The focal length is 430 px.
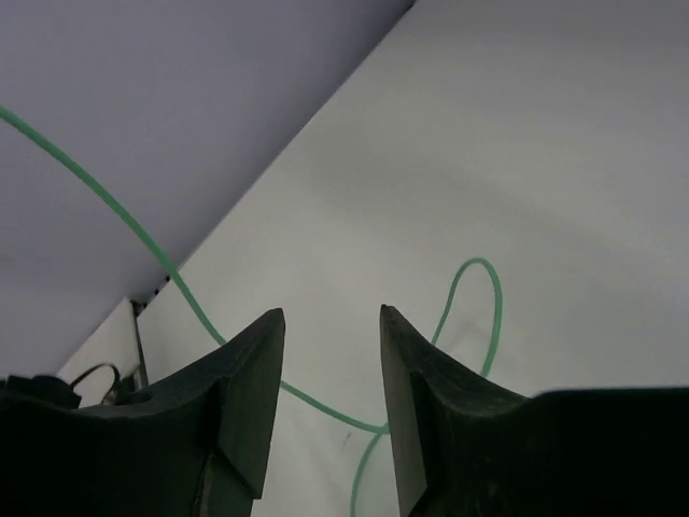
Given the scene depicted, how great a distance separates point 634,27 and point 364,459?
0.428 m

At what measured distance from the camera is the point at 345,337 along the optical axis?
1.261 ft

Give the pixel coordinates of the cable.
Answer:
[497, 306]

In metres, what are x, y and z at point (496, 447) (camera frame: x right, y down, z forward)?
(0.015, 0.019, 0.043)

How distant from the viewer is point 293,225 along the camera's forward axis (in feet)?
1.731

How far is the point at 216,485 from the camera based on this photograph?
2.84 inches

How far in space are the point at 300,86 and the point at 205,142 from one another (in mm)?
176

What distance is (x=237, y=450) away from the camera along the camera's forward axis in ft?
0.276

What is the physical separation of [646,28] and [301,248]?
0.382m

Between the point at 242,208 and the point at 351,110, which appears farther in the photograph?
the point at 242,208

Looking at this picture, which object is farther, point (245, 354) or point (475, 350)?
point (475, 350)

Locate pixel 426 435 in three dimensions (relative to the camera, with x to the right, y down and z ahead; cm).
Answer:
(1.2, 2.6, 6.4)

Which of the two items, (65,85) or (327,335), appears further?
(65,85)

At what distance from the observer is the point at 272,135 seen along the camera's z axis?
2.282ft

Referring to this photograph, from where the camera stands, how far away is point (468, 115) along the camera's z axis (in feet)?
1.437

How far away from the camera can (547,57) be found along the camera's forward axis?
0.412 metres

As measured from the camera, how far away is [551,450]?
3.2cm

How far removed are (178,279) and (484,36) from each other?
0.526 metres
